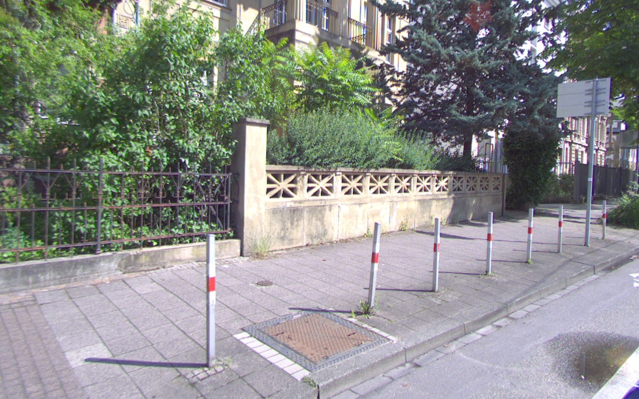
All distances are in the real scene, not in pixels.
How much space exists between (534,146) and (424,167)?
302 inches

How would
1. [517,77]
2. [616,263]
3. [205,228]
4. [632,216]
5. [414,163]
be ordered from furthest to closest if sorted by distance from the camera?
1. [632,216]
2. [517,77]
3. [414,163]
4. [616,263]
5. [205,228]

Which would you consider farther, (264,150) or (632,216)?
(632,216)

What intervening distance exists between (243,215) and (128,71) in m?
2.60

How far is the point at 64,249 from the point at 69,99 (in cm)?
184

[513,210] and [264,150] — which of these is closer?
[264,150]

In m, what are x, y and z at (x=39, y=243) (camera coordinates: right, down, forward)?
(-3.20, 0.49, 4.76)

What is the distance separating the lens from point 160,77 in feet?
19.3

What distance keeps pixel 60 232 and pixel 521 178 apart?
15.4 meters

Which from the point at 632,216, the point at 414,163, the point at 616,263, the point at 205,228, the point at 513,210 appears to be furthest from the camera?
the point at 513,210

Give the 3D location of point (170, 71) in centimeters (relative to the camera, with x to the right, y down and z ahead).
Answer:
(-205, -170, 563)

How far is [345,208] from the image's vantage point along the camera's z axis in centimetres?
818

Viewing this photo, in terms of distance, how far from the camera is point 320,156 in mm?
7572

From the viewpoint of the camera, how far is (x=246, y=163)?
6.33 metres

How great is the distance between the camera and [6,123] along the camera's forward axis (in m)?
6.92

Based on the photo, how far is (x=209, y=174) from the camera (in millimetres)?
6339

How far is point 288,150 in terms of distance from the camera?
731 cm

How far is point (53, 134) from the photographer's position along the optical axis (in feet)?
20.2

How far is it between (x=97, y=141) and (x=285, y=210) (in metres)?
2.99

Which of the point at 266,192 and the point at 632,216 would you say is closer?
the point at 266,192

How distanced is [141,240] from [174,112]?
181cm

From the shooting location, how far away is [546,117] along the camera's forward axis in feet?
38.0

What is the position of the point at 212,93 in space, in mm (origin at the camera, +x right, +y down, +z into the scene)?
(-1777, -1700, 6844)
